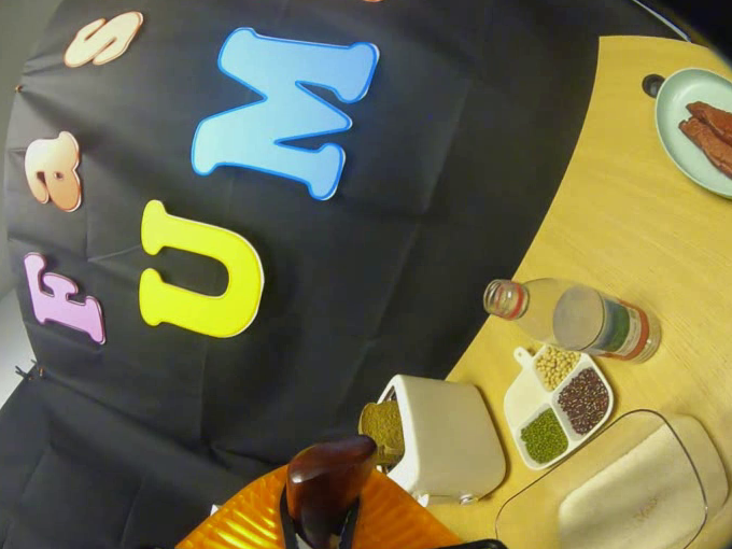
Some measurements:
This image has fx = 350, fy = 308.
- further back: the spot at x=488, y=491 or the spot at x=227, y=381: spot at x=227, y=381
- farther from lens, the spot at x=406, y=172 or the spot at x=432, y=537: spot at x=406, y=172
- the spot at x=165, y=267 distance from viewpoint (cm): 66.7
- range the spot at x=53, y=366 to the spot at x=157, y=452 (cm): 47.5
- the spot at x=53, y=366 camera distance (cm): 73.3
